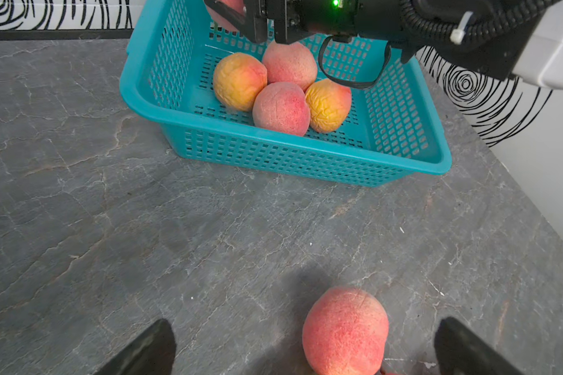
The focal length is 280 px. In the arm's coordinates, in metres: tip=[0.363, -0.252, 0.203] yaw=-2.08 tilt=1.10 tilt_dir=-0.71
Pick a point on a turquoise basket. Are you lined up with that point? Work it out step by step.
Turquoise basket: pixel (387, 143)
Going straight down, the gripper lands at: (225, 356)
Error right in the picture ≈ 0.194 m
Error up in the picture ≈ 0.257 m
Picture right, in the arm's axes = (cos(yaw), sin(yaw)) = (cos(-2.08), sin(-2.08)) = (-0.487, -0.873)
Picture up, in the arm's axes = (-sin(yaw), cos(yaw)) = (0.873, -0.487)
Move = error right × picture right + error up × picture up = 0.194 × (-0.487, -0.873) + 0.257 × (0.873, -0.487) = (0.130, -0.295) m
Target = tip + move = (0.363, -0.252) + (0.130, -0.295) = (0.493, -0.547) m
Length of the move = √(0.130² + (-0.295)²) = 0.322 m
Lined up (within 0.02 m)? 0.322 ≥ 0.02, so no
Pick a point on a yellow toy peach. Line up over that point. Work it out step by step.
Yellow toy peach: pixel (239, 71)
Going straight down, the gripper lands at: (225, 356)
Error right in the picture ≈ -0.036 m, after correcting for the viewing angle (in raw pixels, the point is right of the landing spot)
Error up in the picture ≈ 0.274 m
Picture right, in the arm's axes = (cos(yaw), sin(yaw)) = (cos(-2.08), sin(-2.08)) = (-0.487, -0.873)
Picture up, in the arm's axes = (-sin(yaw), cos(yaw)) = (0.873, -0.487)
Move = error right × picture right + error up × picture up = -0.036 × (-0.487, -0.873) + 0.274 × (0.873, -0.487) = (0.257, -0.102) m
Target = tip + move = (0.363, -0.252) + (0.257, -0.102) = (0.620, -0.354) m
Length of the move = √(0.257² + (-0.102)²) = 0.277 m
Lined up to begin with (within 0.02 m)? 0.277 ≥ 0.02, so no
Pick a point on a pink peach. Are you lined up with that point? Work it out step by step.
Pink peach: pixel (346, 324)
Going straight down, the gripper lands at: (225, 356)
Error right in the picture ≈ 0.087 m
Error up in the picture ≈ 0.020 m
Picture right, in the arm's axes = (cos(yaw), sin(yaw)) = (cos(-2.08), sin(-2.08)) = (-0.487, -0.873)
Picture up, in the arm's axes = (-sin(yaw), cos(yaw)) = (0.873, -0.487)
Move = error right × picture right + error up × picture up = 0.087 × (-0.487, -0.873) + 0.020 × (0.873, -0.487) = (-0.025, -0.086) m
Target = tip + move = (0.363, -0.252) + (-0.025, -0.086) = (0.338, -0.338) m
Length of the move = √((-0.025)² + (-0.086)²) = 0.090 m
Lined up (within 0.02 m)? 0.090 ≥ 0.02, so no
